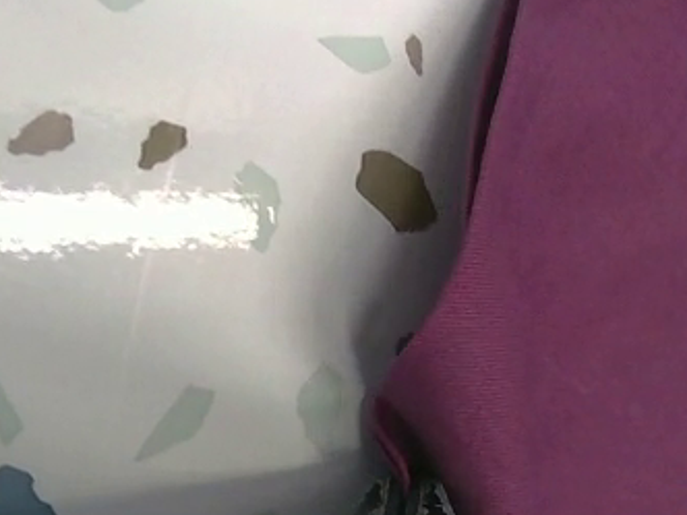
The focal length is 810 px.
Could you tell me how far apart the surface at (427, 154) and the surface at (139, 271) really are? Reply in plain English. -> Straight-line distance, the surface at (427, 154) to the surface at (139, 271): 6.0 centimetres.
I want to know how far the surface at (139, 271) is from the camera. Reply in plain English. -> From the viewpoint of this photo, the surface at (139, 271) is 12.3 centimetres away.
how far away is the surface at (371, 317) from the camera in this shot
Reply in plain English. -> The distance from the camera to the surface at (371, 317) is 15.0 centimetres.
